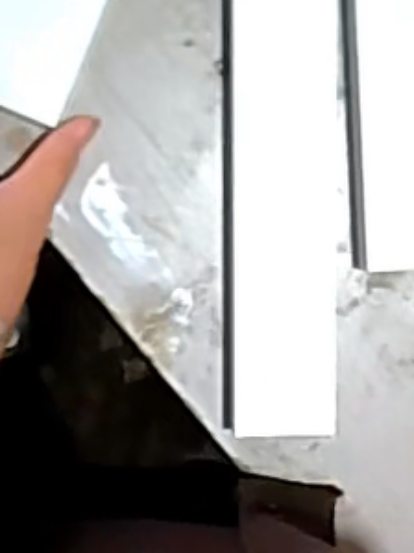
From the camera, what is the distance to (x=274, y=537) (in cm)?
46.2

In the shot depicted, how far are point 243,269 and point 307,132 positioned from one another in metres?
0.07

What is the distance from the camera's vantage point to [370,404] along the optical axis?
525mm

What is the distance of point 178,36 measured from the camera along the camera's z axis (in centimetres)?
49.5

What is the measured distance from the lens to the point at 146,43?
1.617 feet

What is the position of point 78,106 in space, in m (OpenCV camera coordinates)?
(-0.061, -0.081, 0.489)

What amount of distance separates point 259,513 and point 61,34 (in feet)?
0.79

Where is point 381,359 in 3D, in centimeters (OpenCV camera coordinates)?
(8.7, 4.1, 52.3)

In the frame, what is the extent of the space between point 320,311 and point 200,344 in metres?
0.06

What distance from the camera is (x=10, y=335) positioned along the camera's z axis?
1.503ft

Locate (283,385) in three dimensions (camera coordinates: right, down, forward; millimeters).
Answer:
(37, 52, 502)

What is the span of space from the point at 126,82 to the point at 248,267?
10.6 cm

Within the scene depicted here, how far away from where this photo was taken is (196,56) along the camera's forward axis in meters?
0.50

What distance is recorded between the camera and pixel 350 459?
1.721ft

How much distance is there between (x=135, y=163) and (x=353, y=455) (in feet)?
0.59

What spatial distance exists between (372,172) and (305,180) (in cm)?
3.2

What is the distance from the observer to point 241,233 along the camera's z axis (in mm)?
492

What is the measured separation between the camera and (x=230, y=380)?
503mm
